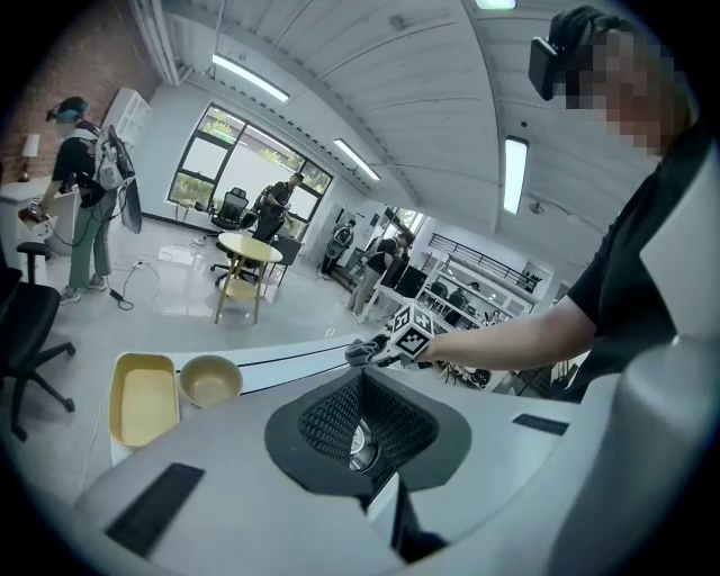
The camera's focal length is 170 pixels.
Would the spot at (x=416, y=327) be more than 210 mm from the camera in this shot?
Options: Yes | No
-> Yes
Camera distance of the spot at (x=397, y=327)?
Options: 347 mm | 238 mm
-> 347 mm
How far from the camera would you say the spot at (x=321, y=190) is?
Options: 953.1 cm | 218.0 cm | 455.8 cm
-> 455.8 cm
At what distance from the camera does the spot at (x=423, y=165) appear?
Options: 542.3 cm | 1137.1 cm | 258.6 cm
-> 258.6 cm
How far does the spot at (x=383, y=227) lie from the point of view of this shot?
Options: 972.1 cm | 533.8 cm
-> 533.8 cm
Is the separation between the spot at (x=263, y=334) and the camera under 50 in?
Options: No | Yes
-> No
